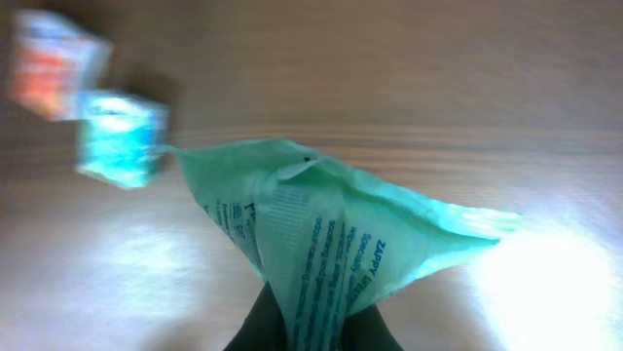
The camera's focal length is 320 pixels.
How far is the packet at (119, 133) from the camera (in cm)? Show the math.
Actual size ≈ 8.0 cm
Opposite edges: (112, 182), (126, 94)
Apparent size = sqrt((126 - 112)^2 + (182 - 94)^2) = 89 px
Depth = focal length * actual size / apparent size = 320 * 8.0 / 89 = 28.8 cm
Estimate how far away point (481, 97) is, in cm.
23.3
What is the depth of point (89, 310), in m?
0.379
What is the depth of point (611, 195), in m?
0.235
